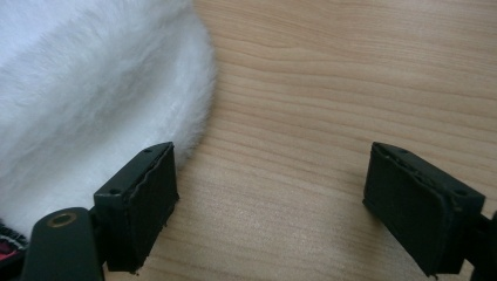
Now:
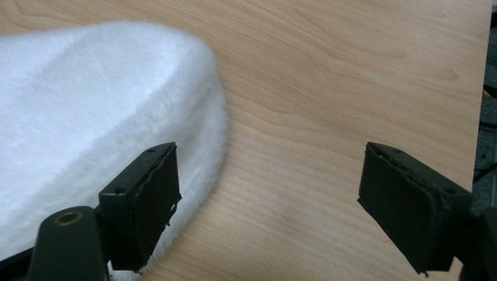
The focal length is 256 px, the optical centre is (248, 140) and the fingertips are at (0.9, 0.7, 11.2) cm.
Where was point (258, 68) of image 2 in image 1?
[244, 9]
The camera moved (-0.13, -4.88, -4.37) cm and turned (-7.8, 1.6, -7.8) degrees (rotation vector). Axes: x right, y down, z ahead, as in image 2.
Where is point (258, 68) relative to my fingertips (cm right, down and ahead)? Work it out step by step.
Match in image 1: (244, 9)
Lens distortion: small
With the camera's turn undone = (244, 9) rotated by (7.8, -1.6, 7.8) degrees = (258, -38)
Shift in y = -38 - 68 = -106 px
Pixels from centre = -38 - 140 = -178 px
Depth = (focal length · move down - pixels from centre · move ahead) / shift = (256 · (-4.88) - (-178) · (-4.37)) / (-106) = (-1249.28 - 777.86) / (-106) = -2027.14 / (-106) = 19.1 cm
Right of the camera = (x - centre x) · depth / focal length = (258 - 248) · 19.1 / 256 = 0.7 cm
Down from the camera = (y - centre y) · depth / focal length = (68 - 140) · 19.1 / 256 = -5.4 cm
From the fingertips = (right, down, depth) - fingertips = (0.7, -5.4, 19.1) - (0.9, 0.7, 11.2) = (-0.2, -6.1, 7.9) cm
Between the fingers? no
